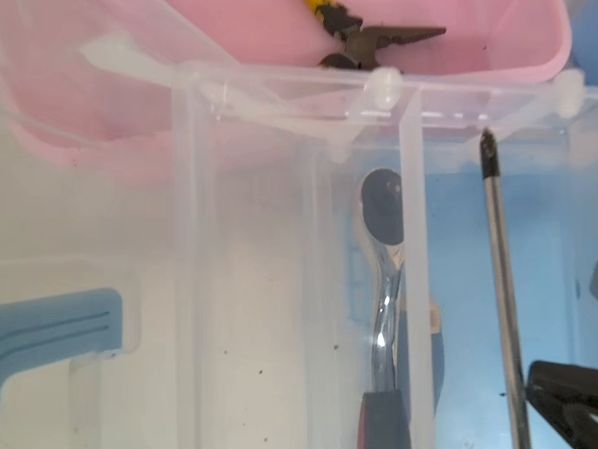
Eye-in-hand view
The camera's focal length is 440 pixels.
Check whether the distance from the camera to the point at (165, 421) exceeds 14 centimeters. Yes
